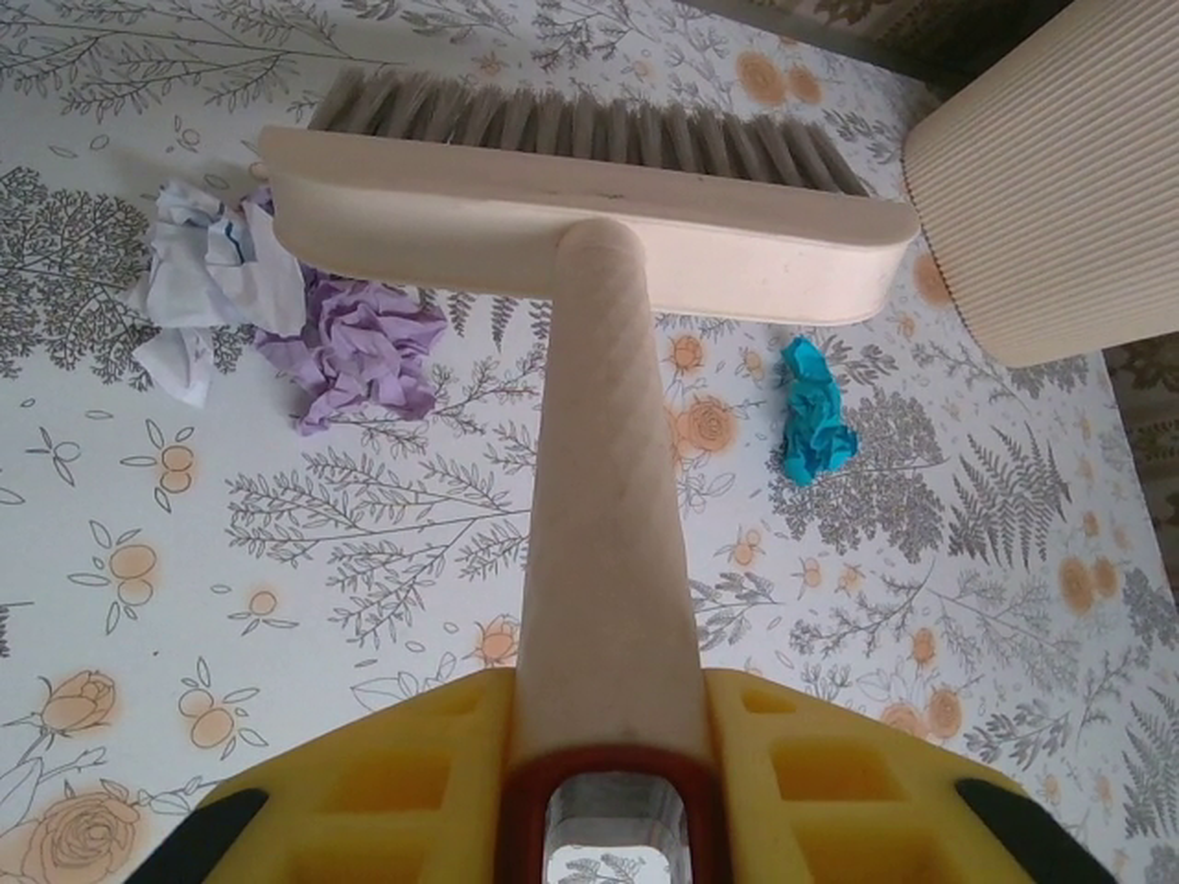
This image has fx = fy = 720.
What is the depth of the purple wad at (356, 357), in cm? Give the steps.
Actual size ≈ 6.3 cm
Edges: (254, 343), (424, 367)
Apparent size = √((424 − 254)² + (367 − 343)²) = 172 px
Distance = focal length × actual size ÷ apparent size = 720 × 6.3 ÷ 172 = 26.4 cm
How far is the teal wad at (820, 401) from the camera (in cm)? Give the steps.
Actual size ≈ 6.6 cm
Edges: (820, 352), (820, 474)
Apparent size = 474 − 352 = 122 px
Distance = focal length × actual size ÷ apparent size = 720 × 6.6 ÷ 122 = 39.0 cm
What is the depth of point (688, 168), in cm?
17.6
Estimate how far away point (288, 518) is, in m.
0.26
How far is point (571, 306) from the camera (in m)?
0.13
